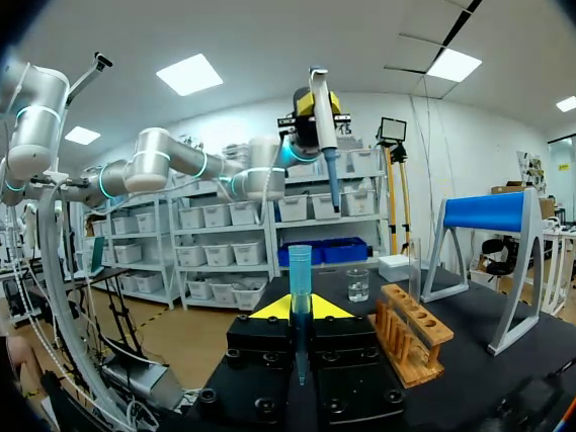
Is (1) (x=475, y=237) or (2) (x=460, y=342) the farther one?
(1) (x=475, y=237)

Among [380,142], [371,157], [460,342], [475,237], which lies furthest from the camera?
[475,237]

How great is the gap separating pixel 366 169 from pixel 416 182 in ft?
3.21

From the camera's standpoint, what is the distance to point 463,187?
7.473ft

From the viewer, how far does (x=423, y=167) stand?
2359mm

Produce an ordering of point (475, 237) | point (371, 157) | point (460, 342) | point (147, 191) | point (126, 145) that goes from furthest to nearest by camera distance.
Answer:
point (126, 145), point (475, 237), point (371, 157), point (147, 191), point (460, 342)

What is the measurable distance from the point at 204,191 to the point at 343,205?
144.4 cm

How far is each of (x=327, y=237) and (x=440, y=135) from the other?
2.23m

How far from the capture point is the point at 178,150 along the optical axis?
1.976 ft

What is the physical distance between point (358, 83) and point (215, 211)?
2359 millimetres

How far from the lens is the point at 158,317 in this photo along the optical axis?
6.413ft

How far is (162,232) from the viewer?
2350mm

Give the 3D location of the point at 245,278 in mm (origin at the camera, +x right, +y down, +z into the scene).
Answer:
(-488, 705, 2318)

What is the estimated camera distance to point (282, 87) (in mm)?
2388

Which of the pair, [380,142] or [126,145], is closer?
[380,142]

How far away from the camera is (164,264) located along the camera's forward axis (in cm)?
221.9

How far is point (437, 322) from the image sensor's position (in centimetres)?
22.7

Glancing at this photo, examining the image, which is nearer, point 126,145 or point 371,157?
point 371,157

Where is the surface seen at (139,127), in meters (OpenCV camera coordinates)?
(-2.497, -1.453, 2.692)

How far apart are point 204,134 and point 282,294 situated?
9.094 ft

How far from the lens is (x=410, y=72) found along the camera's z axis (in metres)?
1.85

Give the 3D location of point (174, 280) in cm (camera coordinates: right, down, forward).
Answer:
(-150.4, 83.8, 244.0)

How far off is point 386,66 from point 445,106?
138.3cm
